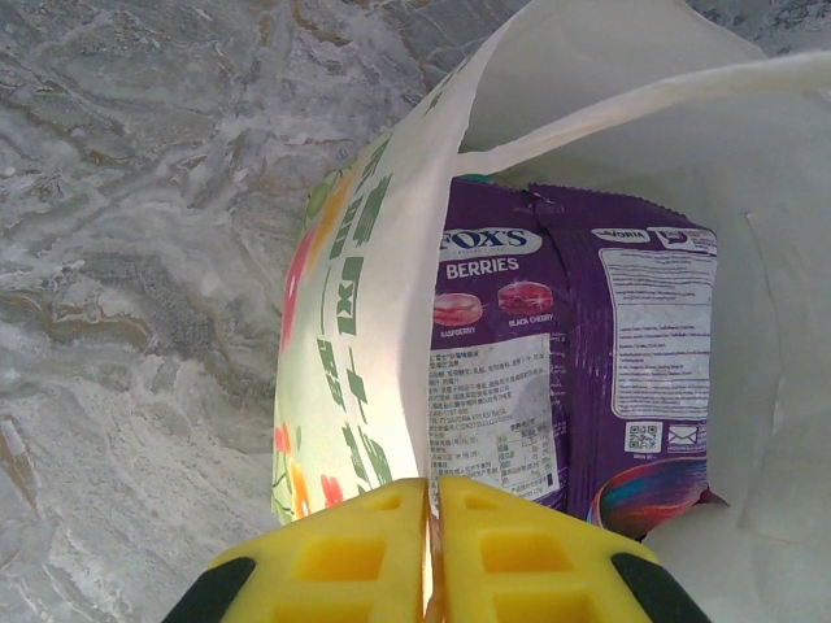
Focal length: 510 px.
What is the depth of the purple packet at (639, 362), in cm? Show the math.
True size ≈ 12.8 cm
Edge pixels: (621, 194), (657, 524)
Size in pixels = √((657 − 621)² + (524 − 194)²) = 332 px
Distance from the camera = focal length × true size / size in pixels = 510 × 12.8 / 332 = 19.7 cm
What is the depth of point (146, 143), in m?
0.316
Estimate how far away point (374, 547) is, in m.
0.069
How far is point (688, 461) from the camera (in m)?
0.182
